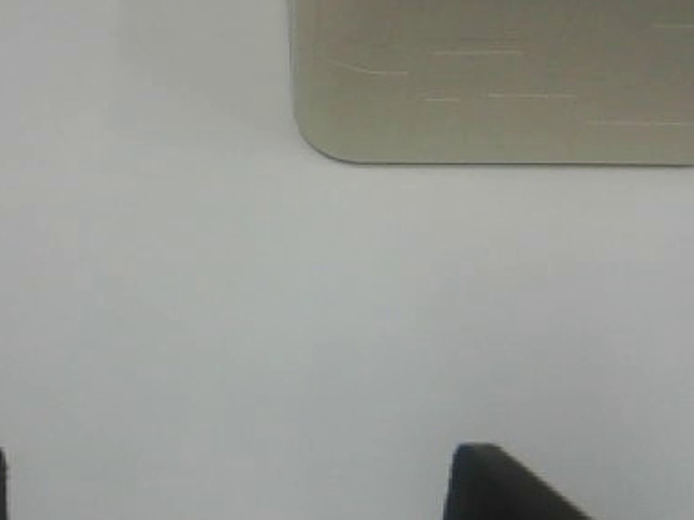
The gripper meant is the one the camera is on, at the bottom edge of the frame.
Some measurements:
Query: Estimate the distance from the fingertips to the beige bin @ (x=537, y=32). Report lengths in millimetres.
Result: 278 mm.
